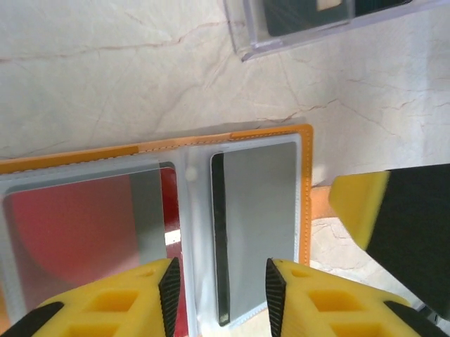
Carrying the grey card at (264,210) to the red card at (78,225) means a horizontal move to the left in the frame.
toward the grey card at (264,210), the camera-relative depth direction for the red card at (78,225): farther
